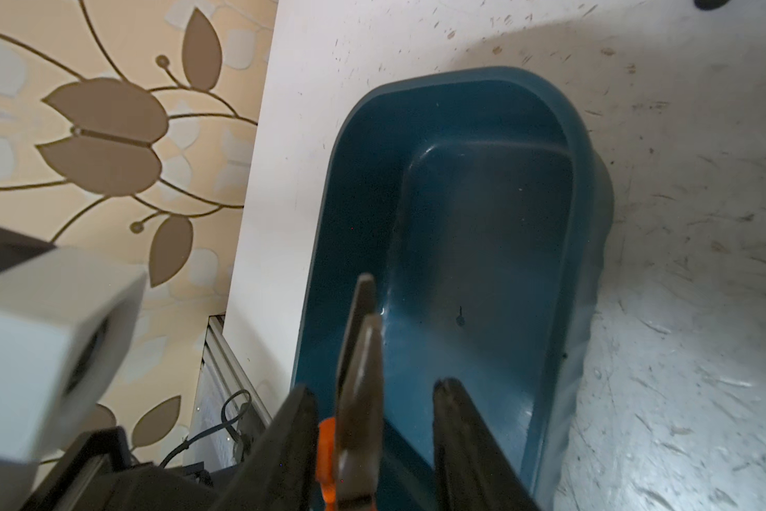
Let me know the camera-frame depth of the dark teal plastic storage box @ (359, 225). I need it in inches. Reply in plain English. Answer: The photo places the dark teal plastic storage box @ (359, 225) at a depth of 10.5 in.
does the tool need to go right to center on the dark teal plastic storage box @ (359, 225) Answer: No
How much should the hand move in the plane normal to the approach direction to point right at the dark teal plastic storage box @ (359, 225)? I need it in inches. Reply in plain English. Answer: To line the gripper up with the dark teal plastic storage box @ (359, 225) in its own frame, it should move 0.5 in to the left and 1.7 in down.
